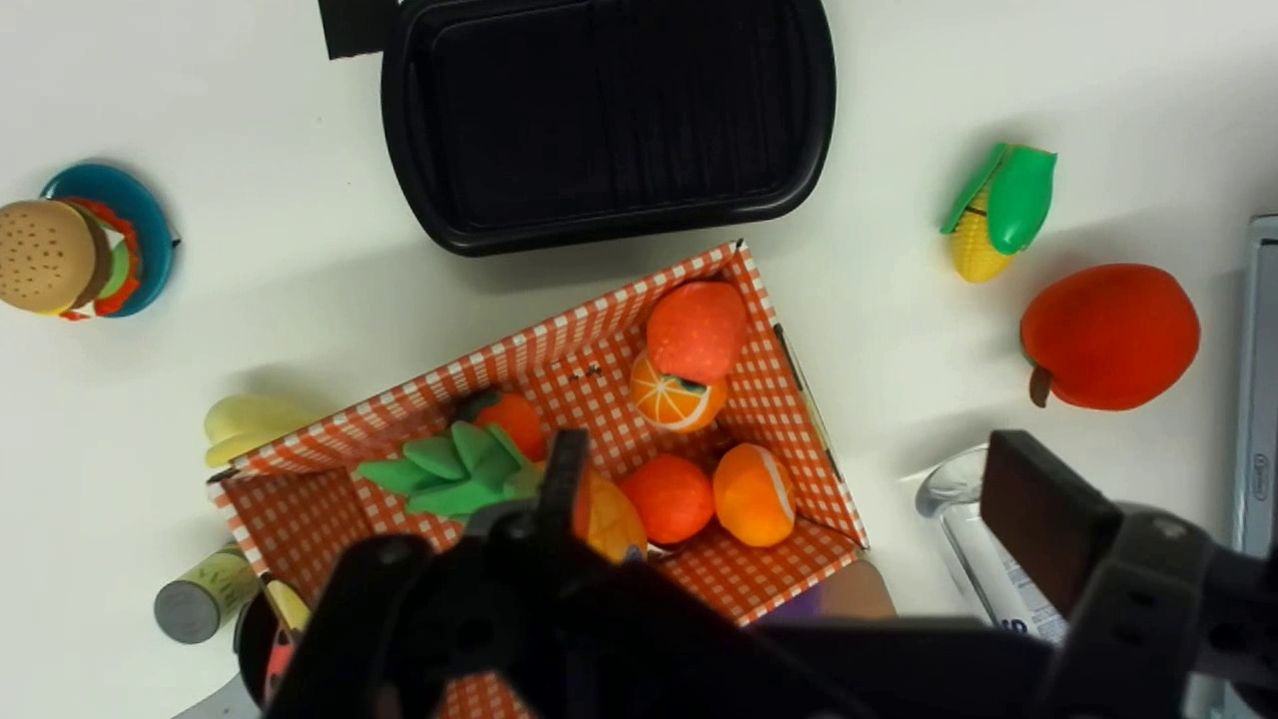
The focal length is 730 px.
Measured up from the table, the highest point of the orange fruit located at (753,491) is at 3.4 inches.
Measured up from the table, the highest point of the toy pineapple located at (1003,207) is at 1.6 inches.
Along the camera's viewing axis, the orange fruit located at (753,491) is 15.2 inches out.
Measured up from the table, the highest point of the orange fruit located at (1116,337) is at 2.8 inches.
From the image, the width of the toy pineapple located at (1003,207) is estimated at 1.8 inches.
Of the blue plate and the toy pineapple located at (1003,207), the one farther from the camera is the blue plate.
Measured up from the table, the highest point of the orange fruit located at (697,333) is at 4.0 inches.
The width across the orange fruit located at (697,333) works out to 1.9 inches.
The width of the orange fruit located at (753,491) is 1.6 inches.
